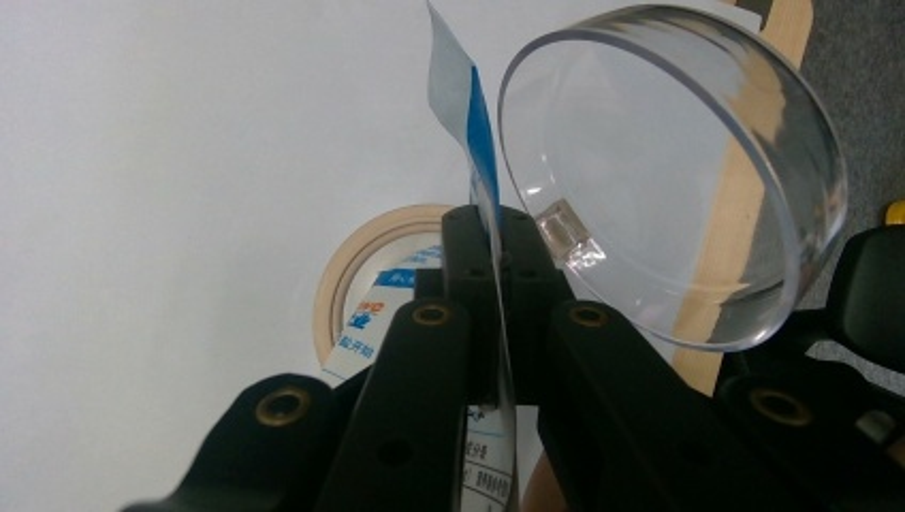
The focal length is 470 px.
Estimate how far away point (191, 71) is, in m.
0.254
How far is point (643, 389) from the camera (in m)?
0.060
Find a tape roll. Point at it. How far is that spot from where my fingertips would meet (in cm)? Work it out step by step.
Where the fingertips would meet: pixel (493, 264), depth ≈ 11.2 cm
Tape roll: pixel (413, 220), depth ≈ 15.7 cm
Forward = object depth - fingertip depth = 15.7 - 11.2 = 4.5 cm
Right of the fingertips ≈ -2.3 cm
Down from the fingertips ≈ -1.4 cm
Total distance = √(forward² + right² + down²) = √(4.5² + (-2.3)² + (-1.4)²) = 5.2 cm
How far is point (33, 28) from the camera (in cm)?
25.4
